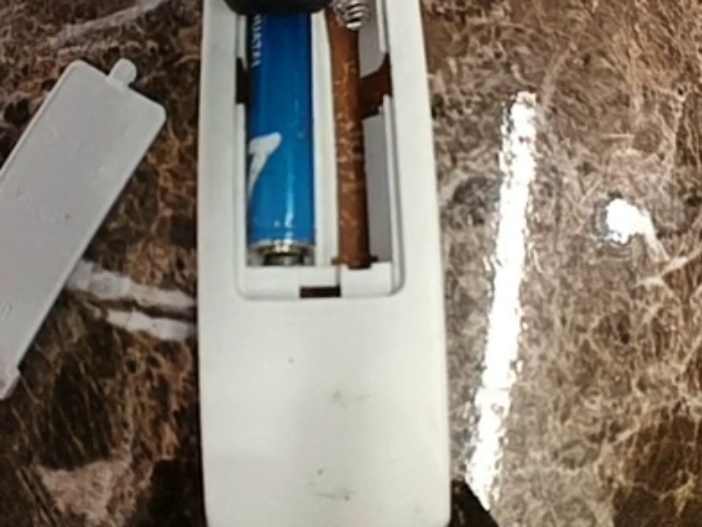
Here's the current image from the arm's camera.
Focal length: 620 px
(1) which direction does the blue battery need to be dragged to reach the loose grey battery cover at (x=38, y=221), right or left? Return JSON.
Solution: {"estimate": "left"}
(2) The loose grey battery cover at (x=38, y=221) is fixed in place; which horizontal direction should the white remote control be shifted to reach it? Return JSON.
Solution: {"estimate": "left"}
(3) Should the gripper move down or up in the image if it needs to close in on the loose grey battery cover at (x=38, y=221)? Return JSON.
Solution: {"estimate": "up"}
